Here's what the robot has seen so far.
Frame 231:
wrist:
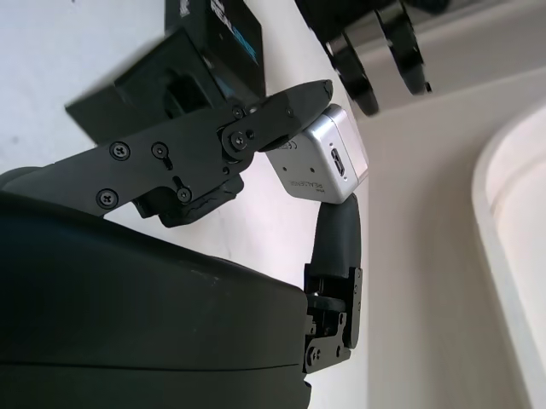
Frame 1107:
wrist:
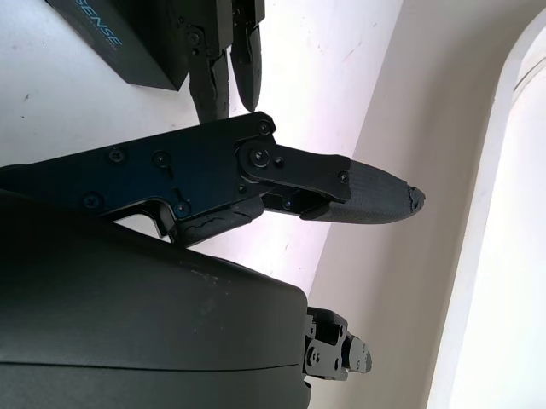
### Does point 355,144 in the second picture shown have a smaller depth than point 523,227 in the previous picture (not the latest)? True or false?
true

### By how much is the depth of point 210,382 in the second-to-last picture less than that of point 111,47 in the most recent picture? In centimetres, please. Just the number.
9.9

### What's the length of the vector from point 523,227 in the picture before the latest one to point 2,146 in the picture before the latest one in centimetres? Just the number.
94.0

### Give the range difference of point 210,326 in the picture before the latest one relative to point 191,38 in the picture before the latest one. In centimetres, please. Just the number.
-17.3

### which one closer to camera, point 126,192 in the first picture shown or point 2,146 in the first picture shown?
point 126,192 in the first picture shown

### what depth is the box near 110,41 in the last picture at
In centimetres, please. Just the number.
16.3

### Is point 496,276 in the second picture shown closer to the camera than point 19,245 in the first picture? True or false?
false

